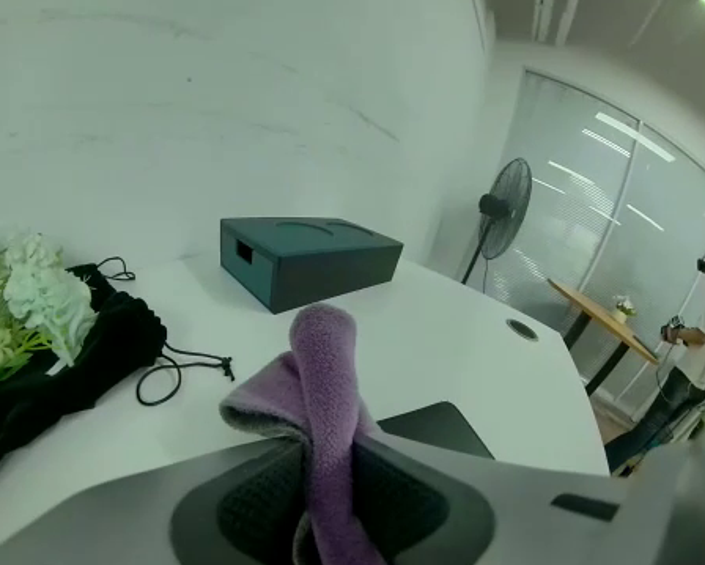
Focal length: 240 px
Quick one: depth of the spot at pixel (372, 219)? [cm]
83.5cm
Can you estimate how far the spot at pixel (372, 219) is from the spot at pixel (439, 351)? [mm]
650mm
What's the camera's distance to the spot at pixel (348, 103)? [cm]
49.4cm
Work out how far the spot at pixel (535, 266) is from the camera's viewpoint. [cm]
188.6cm
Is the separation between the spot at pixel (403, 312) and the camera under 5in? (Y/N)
N
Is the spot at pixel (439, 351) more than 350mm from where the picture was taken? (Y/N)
N
